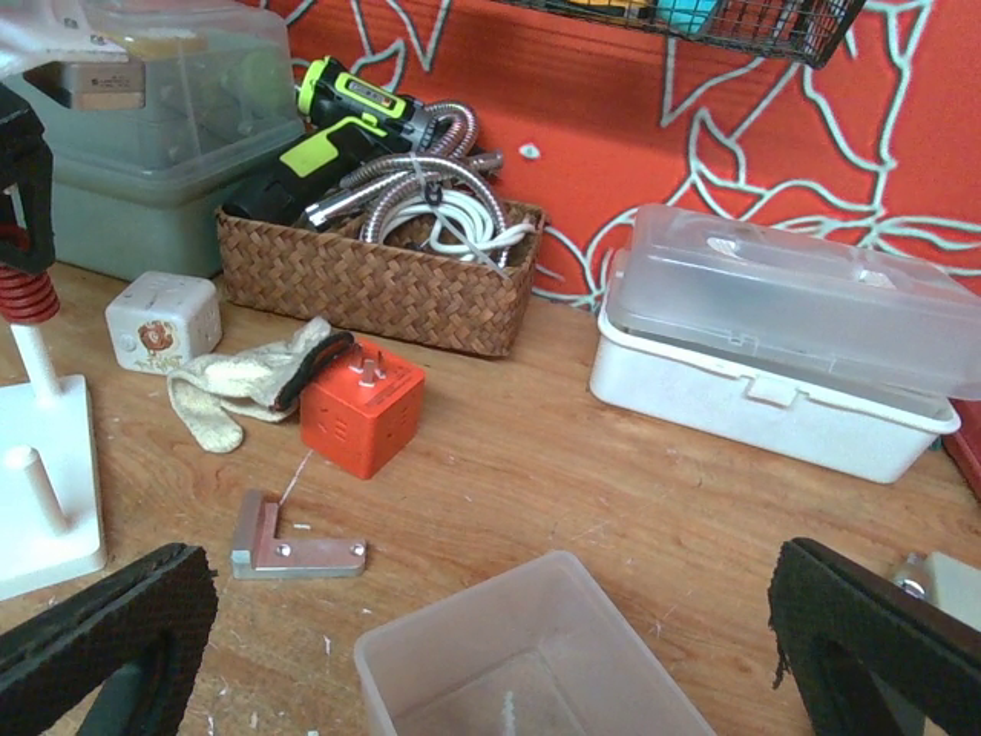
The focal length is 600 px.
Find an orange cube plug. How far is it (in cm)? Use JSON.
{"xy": [362, 405], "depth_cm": 36.0}
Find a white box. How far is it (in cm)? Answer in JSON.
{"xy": [164, 321], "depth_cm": 40.9}
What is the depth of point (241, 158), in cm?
51.4
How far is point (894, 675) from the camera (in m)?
0.066
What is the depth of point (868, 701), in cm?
7.8
